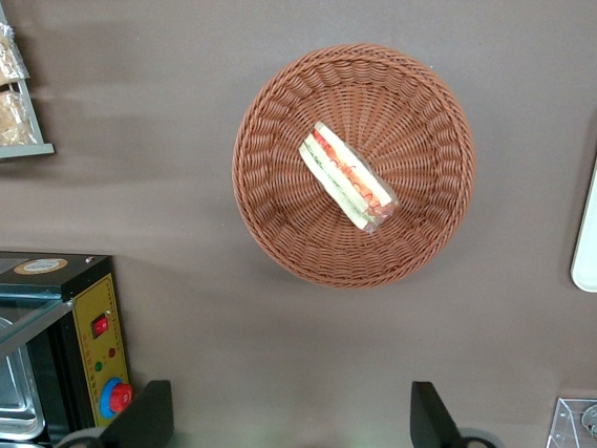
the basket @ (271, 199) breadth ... 291 mm
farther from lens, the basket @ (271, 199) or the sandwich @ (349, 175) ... the basket
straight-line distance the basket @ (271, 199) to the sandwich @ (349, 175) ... 138 mm
